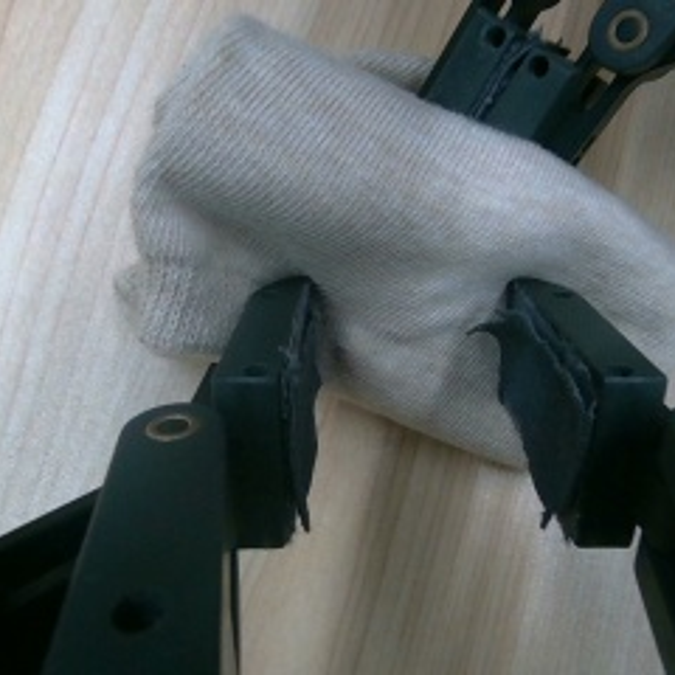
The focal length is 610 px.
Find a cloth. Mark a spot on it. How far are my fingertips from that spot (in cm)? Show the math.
Where the fingertips would meet: at (392, 311), depth ≈ 10.8 cm
Cloth: at (313, 175), depth ≈ 8.1 cm
Ahead = object depth − fingertip depth = 8.1 − 10.8 = -2.7 cm
Right of the fingertips ≈ -1.2 cm
Down from the fingertips ≈ -1.7 cm
Total distance = √(ahead² + right² + down²) = √((-2.7)² + (-1.2)² + (-1.7)²) = 3.4 cm
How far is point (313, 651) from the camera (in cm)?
11.3
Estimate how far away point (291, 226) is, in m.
0.08
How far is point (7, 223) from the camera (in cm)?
13.1
